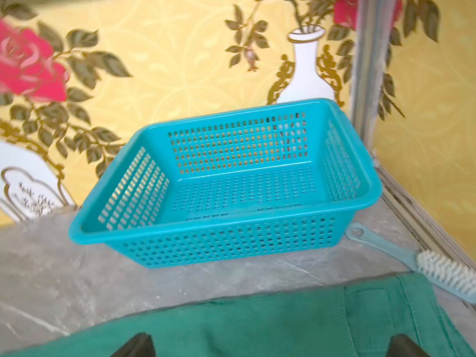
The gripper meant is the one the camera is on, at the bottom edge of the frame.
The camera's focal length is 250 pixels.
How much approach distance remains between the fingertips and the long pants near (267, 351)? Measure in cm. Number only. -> 10.6
